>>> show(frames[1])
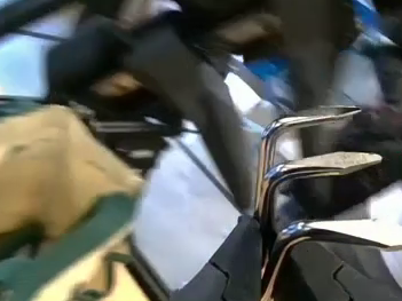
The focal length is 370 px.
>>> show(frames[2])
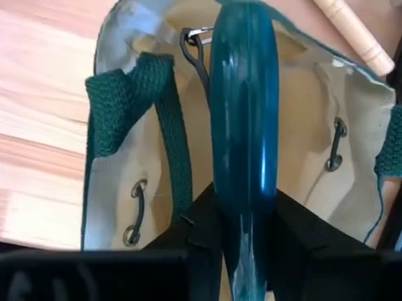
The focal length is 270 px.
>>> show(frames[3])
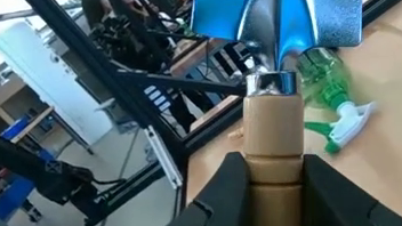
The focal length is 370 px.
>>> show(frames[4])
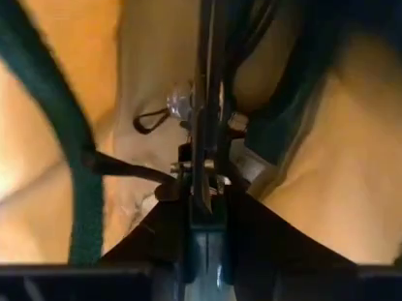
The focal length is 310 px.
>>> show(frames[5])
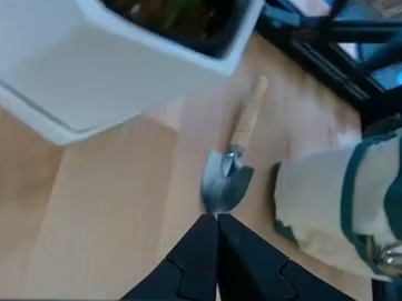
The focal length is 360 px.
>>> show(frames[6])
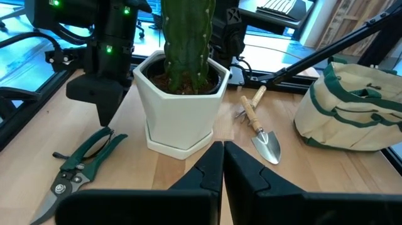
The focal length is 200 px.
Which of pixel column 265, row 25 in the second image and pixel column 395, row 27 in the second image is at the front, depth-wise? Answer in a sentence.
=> It's pixel column 265, row 25 in the second image.
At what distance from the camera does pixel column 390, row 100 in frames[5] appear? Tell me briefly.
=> Around 562 millimeters.
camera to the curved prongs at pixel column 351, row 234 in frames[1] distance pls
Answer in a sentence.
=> It's roughly 81 millimeters from the lens.
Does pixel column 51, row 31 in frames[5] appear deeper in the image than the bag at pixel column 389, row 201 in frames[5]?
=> No
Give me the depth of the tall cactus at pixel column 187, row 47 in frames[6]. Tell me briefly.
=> 260 millimeters.
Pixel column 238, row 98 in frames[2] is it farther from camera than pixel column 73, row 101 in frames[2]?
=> No
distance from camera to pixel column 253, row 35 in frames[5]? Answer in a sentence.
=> It's roughly 457 millimeters from the lens.
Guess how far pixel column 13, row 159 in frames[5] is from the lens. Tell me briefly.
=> Roughly 230 millimeters from the viewpoint.
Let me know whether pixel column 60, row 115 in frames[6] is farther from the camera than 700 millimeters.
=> No
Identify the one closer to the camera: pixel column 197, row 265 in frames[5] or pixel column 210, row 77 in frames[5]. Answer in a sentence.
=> It looks like pixel column 197, row 265 in frames[5] is nearer.
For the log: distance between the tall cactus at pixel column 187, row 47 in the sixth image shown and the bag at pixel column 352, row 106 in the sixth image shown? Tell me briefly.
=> Looks like 285 millimeters.
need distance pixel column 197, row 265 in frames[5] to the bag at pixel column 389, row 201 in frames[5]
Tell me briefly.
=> Straight line: 256 millimeters.
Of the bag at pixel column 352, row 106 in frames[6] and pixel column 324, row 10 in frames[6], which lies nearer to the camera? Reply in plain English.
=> Should be the bag at pixel column 352, row 106 in frames[6].
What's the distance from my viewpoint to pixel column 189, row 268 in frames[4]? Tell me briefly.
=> Maybe 86 millimeters.
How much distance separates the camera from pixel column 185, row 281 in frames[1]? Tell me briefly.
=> About 1589 millimeters.
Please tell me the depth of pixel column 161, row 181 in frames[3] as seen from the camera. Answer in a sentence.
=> The camera is 832 millimeters from pixel column 161, row 181 in frames[3].
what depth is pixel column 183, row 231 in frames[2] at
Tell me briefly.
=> Looks like 67 millimeters.
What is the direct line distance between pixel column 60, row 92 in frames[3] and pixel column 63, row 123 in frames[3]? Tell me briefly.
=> ~451 millimeters
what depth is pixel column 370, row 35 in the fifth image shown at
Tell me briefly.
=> 448 millimeters or so.
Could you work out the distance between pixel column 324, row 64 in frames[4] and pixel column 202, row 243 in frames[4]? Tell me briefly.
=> Around 99 millimeters, point to point.
